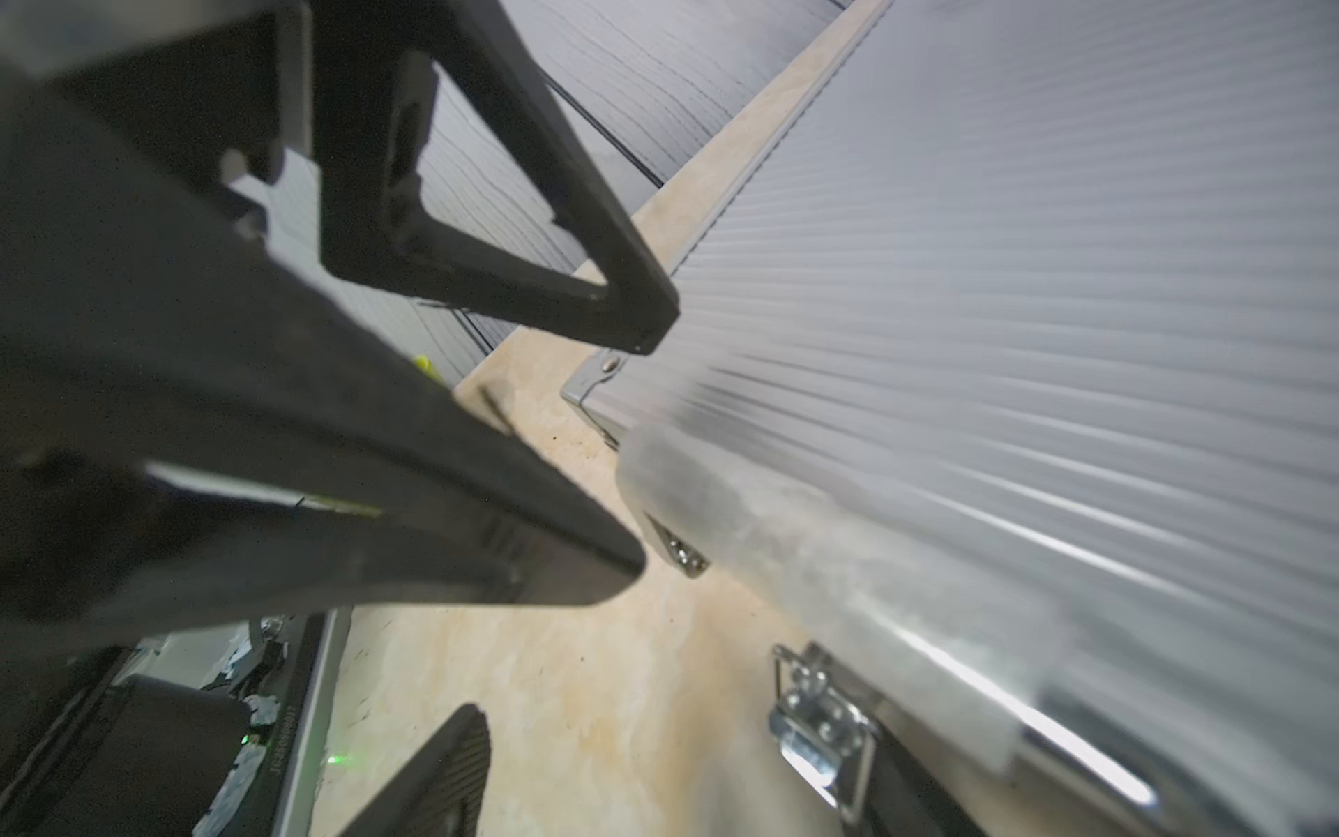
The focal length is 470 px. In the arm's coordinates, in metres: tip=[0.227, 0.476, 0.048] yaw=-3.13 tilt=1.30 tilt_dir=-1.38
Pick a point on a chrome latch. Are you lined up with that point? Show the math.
Chrome latch: at (820, 727)
Going straight down, the gripper lands at: (741, 755)
Gap right in the picture ≈ 0.029 m
Gap up in the picture ≈ -0.005 m, after correcting for the viewing angle (in raw pixels, the point is above the landing spot)
Picture right, in the arm's axes = (cos(yaw), sin(yaw)) = (cos(-3.13), sin(-3.13)) = (-1.000, -0.012)
Picture up, in the arm's axes = (-sin(yaw), cos(yaw)) = (0.012, -1.000)
Move = gap right · picture right + gap up · picture up = 0.029 · (-1.000, -0.012) + (-0.005) · (0.012, -1.000) = (-0.029, 0.005) m
Target = tip + move = (0.227, 0.476) + (-0.029, 0.005) = (0.198, 0.481) m
Distance to move = √((-0.029)² + 0.005²) = 0.029 m
Lined up (within 0.02 m)? 0.029 ≥ 0.02, so no
